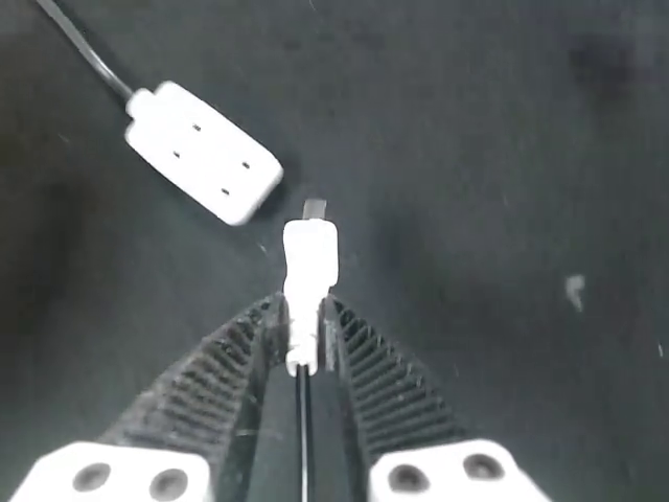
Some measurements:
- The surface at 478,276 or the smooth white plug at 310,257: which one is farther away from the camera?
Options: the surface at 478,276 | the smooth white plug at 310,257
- the surface at 478,276
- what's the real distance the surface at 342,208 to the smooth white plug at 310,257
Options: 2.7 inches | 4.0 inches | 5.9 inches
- 2.7 inches
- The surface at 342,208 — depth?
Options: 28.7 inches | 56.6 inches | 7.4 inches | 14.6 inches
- 7.4 inches
